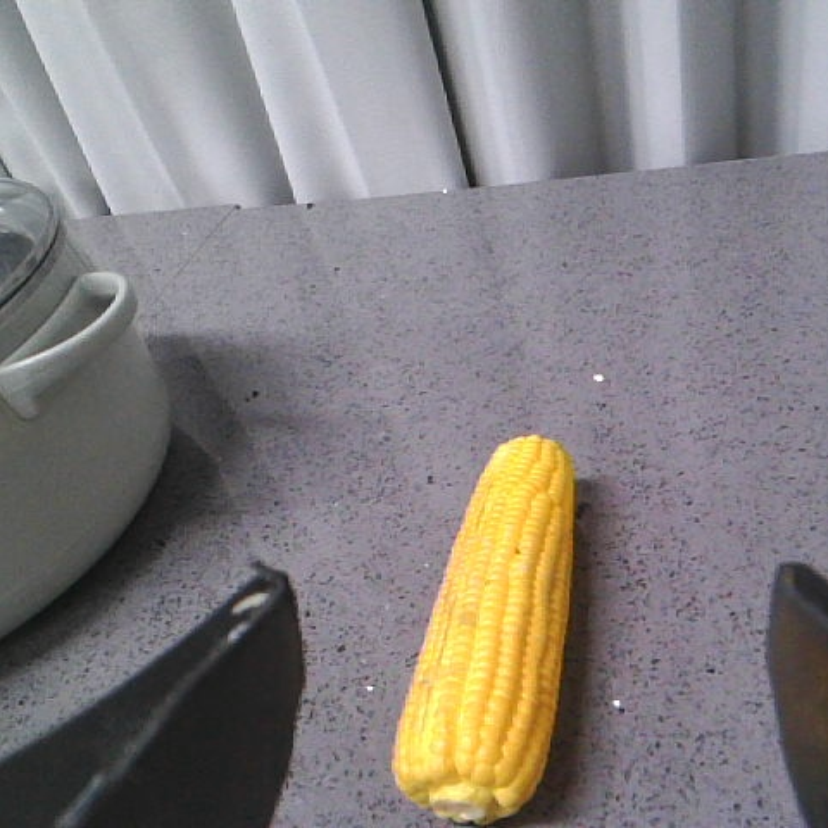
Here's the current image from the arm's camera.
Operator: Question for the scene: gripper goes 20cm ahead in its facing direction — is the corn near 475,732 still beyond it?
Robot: no
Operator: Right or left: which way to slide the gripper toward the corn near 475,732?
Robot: left
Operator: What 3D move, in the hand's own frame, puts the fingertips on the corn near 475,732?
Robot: 1.6cm left, 11.7cm down, 11.0cm forward
